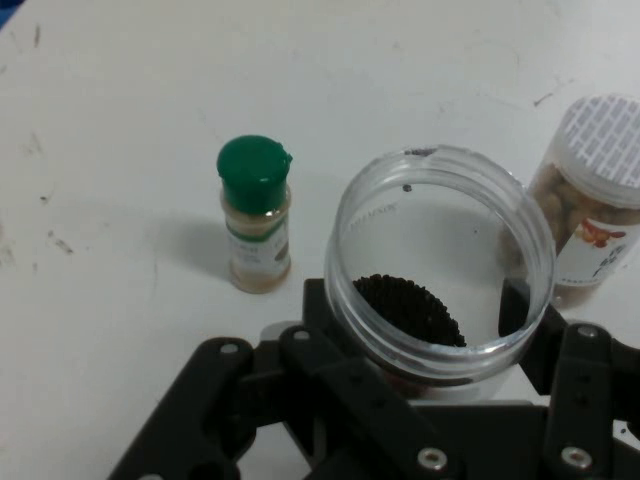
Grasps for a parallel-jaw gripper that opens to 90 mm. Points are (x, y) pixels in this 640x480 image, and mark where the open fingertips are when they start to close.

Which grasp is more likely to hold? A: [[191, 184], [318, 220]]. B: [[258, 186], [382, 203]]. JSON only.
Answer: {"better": "A", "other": "finger_hits_object"}

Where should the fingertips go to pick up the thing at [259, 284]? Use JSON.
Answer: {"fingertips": [[202, 203], [314, 194]]}

